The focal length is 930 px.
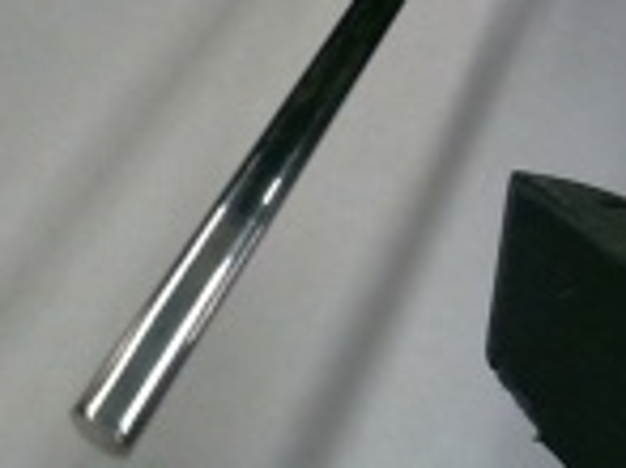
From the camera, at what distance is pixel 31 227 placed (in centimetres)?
17.2

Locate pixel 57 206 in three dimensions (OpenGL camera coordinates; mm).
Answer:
(-50, 5, -174)

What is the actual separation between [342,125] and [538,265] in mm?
98

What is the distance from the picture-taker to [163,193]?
0.180m

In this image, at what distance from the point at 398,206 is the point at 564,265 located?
3.63 inches

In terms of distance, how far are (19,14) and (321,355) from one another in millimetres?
96

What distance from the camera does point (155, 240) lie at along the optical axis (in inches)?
6.90

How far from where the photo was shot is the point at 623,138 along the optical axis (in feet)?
0.665

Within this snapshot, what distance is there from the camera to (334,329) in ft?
0.572

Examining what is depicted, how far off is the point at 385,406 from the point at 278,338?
0.071 feet

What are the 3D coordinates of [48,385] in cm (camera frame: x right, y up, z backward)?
(-4.7, -2.7, -16.0)

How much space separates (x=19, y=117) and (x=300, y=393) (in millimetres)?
78

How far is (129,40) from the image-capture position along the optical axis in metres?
0.193

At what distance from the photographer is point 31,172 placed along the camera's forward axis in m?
0.176

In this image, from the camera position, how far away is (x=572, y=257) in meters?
0.094

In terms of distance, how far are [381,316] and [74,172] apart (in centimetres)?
6.5

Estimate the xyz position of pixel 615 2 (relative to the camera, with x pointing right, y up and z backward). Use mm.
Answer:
(65, 52, -218)

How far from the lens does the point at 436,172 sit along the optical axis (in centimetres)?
19.2
